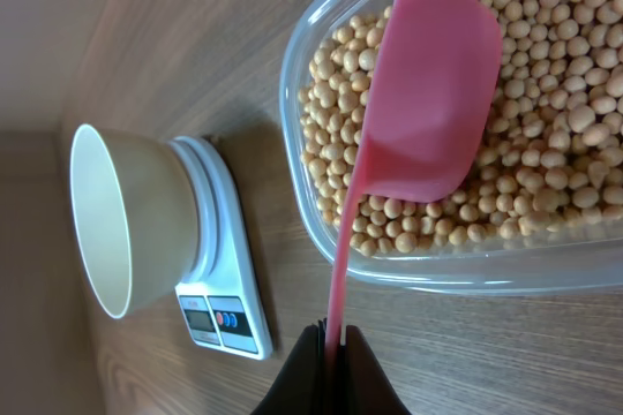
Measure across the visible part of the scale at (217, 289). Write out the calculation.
True size ≈ 21.4 cm
Edges: (181, 136), (232, 353)
Size in the image = √((232 − 181)² + (353 − 136)²) = 223 px
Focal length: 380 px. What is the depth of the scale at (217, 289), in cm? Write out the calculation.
Distance = focal length × true size ÷ size in the image = 380 × 21.4 ÷ 223 = 36.5 cm
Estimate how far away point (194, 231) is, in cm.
31.2
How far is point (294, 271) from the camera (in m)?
0.298
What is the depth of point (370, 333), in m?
0.247
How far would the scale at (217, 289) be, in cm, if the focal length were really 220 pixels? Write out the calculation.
Distance = focal length × true size ÷ size in the image = 220 × 21.4 ÷ 223 = 21.1 cm
